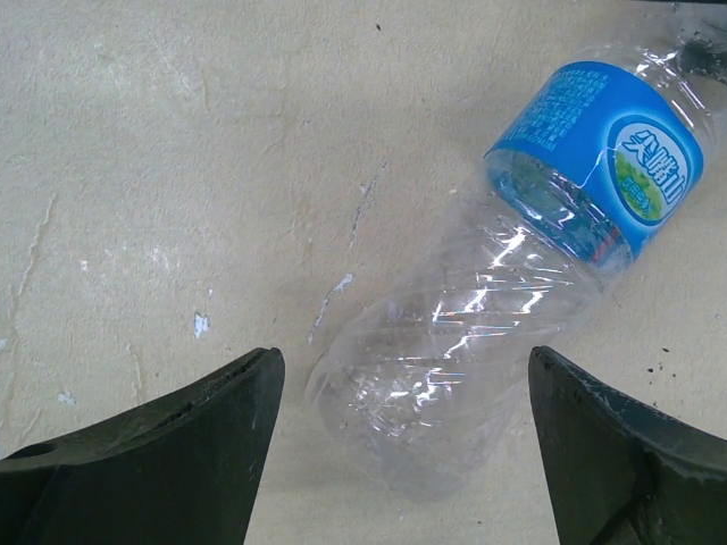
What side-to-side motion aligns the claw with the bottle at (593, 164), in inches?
2 inches right

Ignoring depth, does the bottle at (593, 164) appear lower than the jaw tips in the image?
no

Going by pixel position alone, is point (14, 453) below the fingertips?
yes

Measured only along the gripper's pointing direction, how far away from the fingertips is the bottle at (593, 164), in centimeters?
4 centimeters

